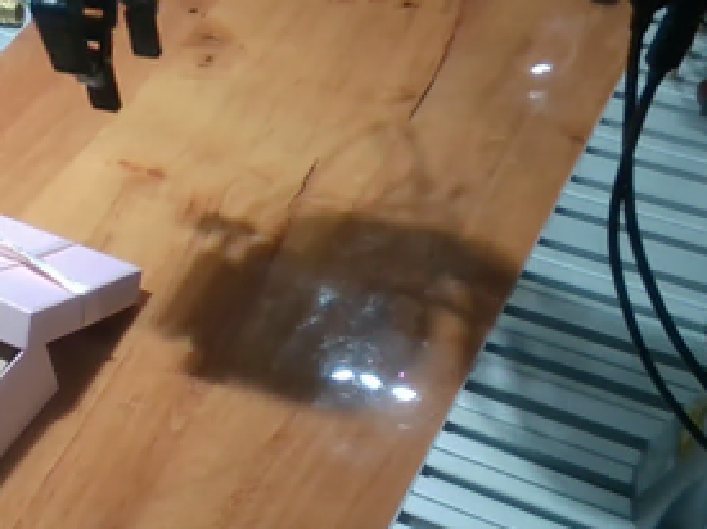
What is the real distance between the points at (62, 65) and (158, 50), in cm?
10.4
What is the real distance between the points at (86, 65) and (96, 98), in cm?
4.6
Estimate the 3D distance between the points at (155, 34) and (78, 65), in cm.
10.1
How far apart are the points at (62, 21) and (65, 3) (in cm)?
1.3
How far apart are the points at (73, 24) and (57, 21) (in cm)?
1.0
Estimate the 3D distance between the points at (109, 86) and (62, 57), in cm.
4.1
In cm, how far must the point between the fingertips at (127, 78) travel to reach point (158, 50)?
3.3
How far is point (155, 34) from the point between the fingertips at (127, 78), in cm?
3.7
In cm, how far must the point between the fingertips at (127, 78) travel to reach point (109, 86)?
4.5
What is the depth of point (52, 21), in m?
0.738
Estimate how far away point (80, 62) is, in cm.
75.8
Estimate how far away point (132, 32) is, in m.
0.851
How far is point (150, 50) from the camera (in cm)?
85.7
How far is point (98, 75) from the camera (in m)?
0.790
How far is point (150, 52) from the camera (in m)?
0.859
